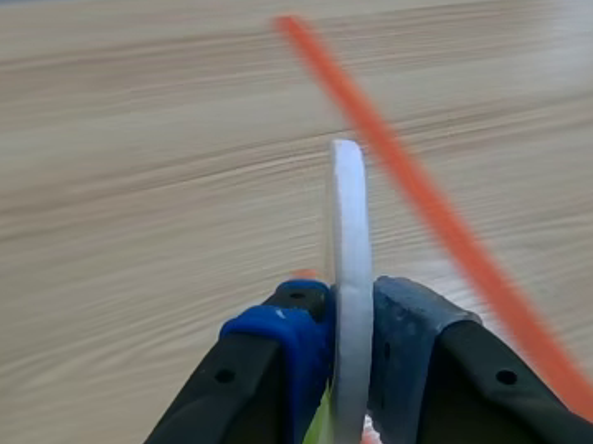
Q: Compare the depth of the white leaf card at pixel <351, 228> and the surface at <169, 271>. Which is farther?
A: Between the white leaf card at pixel <351, 228> and the surface at <169, 271>, the greater distance from the camera belongs to the surface at <169, 271>.
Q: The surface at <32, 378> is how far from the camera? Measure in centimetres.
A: From the viewpoint of this photo, the surface at <32, 378> is 25.3 centimetres away.
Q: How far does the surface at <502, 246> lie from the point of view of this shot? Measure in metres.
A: In this image, the depth of the surface at <502, 246> is roughly 0.330 metres.
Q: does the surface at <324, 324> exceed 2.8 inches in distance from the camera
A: yes
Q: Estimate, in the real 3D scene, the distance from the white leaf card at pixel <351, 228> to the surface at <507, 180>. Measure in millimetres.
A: The segment joining the white leaf card at pixel <351, 228> and the surface at <507, 180> has a length of 240 millimetres.
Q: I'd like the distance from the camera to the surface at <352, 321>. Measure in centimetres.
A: Seen from the camera, the surface at <352, 321> lies at a depth of 14.0 centimetres.
